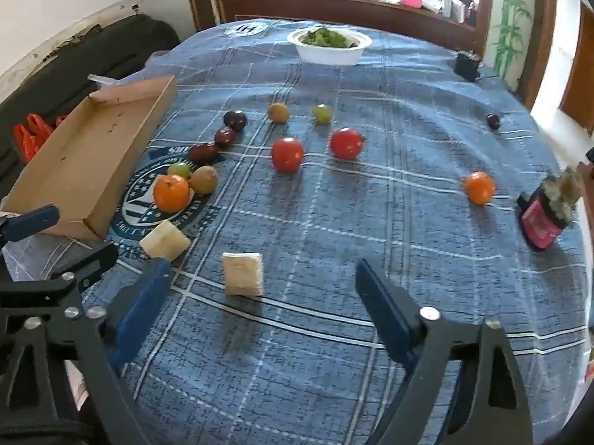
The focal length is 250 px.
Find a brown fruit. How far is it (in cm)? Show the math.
Pixel: (204, 179)
Edges: (204, 166), (204, 194)
Span in pixels = 194 - 166 = 28 px
Real span ≈ 2.6 cm
Distance from the camera = focal length × real span / span in pixels = 250 × 2.6 / 28 = 23.2 cm
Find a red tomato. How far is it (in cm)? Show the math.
Pixel: (286, 151)
Edges: (287, 137), (287, 172)
Span in pixels = 172 - 137 = 35 px
Real span ≈ 3.2 cm
Distance from the camera = focal length × real span / span in pixels = 250 × 3.2 / 35 = 22.9 cm
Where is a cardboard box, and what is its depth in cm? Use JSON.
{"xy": [81, 171], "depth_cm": 28.1}
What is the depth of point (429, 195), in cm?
20.0
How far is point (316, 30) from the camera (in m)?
0.404
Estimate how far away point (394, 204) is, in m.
0.200
